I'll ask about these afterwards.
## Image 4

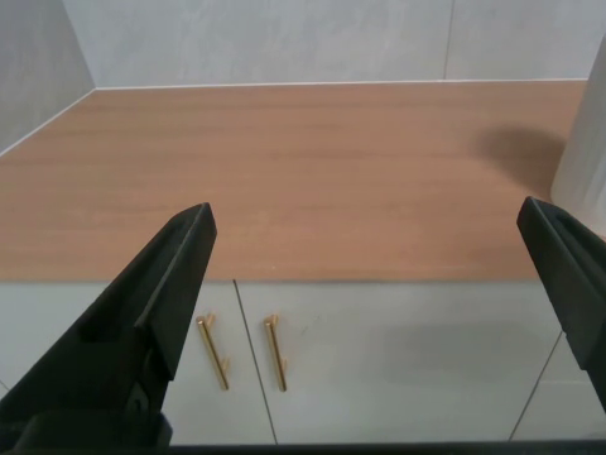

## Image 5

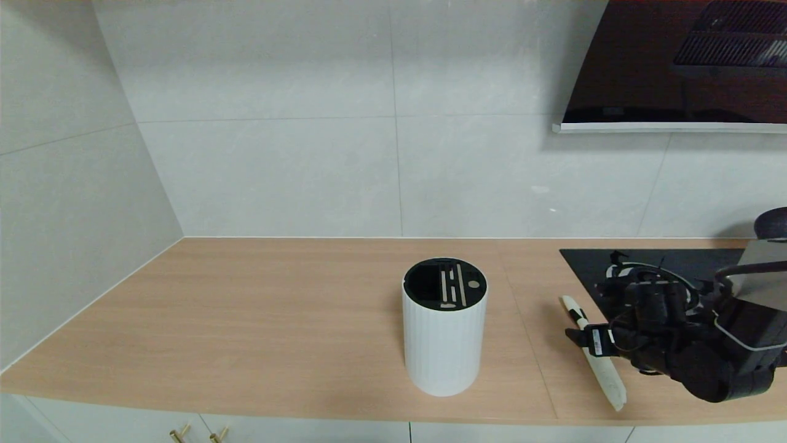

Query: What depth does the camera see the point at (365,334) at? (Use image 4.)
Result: 508 mm
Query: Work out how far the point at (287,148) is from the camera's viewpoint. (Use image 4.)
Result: 652 mm
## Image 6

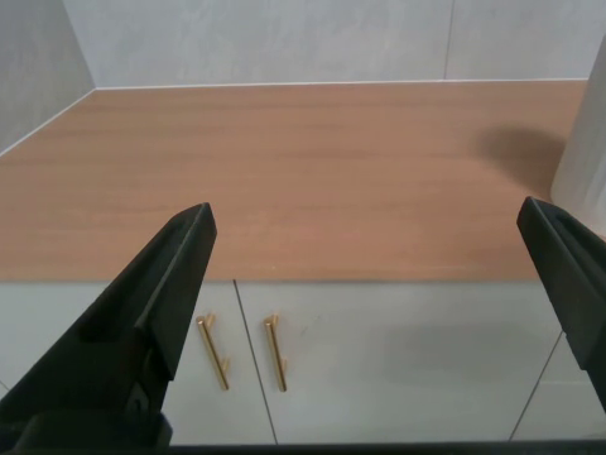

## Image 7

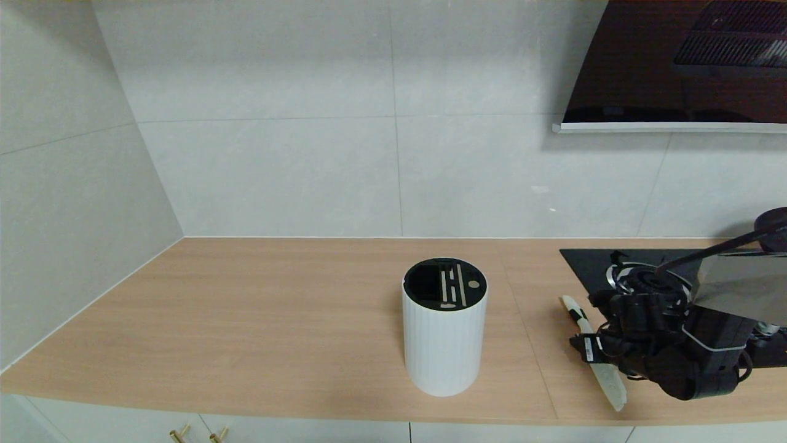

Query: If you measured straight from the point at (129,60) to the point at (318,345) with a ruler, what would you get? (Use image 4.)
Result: 759 mm
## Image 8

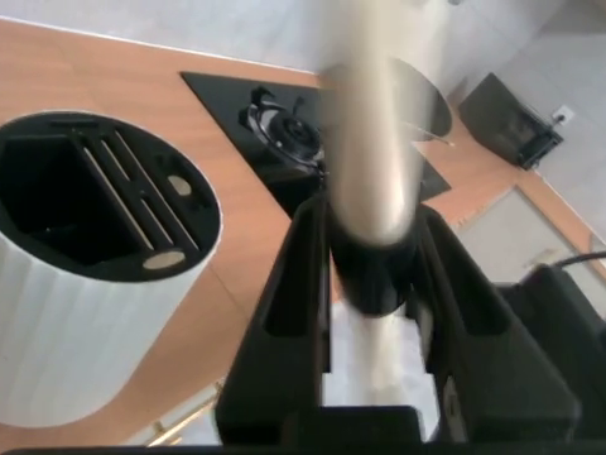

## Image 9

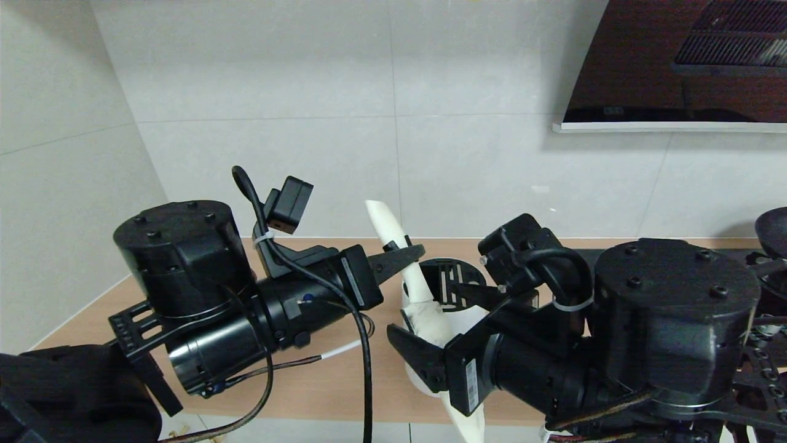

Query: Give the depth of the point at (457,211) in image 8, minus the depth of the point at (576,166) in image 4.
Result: 664 mm
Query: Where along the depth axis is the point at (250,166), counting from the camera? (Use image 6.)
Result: 613 mm
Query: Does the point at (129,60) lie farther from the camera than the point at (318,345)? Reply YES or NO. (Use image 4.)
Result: YES
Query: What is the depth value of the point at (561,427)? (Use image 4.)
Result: 653 mm
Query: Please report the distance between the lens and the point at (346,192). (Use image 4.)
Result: 538 mm
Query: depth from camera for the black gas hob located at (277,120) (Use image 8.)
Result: 821 mm
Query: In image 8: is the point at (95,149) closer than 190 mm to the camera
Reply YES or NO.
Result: NO
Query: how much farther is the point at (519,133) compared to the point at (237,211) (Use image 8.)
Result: 996 mm
